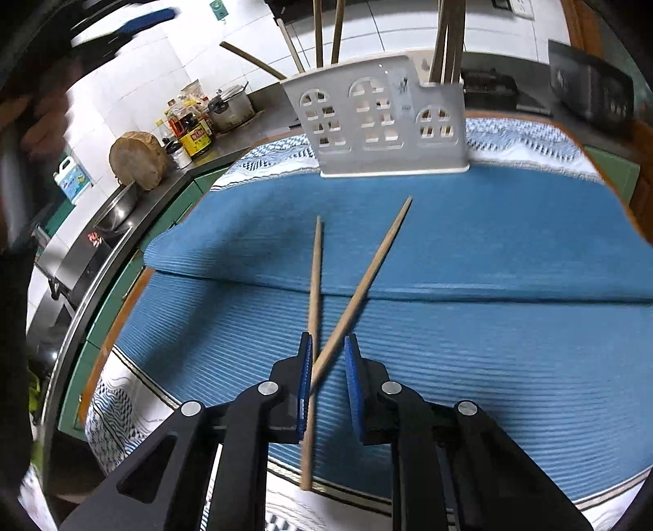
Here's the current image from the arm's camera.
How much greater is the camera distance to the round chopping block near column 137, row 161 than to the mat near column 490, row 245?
56.6 cm
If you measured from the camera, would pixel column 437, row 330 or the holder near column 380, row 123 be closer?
pixel column 437, row 330
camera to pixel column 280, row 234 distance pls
26.9 cm
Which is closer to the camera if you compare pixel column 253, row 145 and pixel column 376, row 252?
pixel column 376, row 252
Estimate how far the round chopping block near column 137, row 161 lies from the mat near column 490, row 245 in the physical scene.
116.4 cm
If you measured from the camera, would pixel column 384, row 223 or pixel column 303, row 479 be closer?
pixel column 303, row 479
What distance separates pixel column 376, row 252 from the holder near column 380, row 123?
14.3 cm
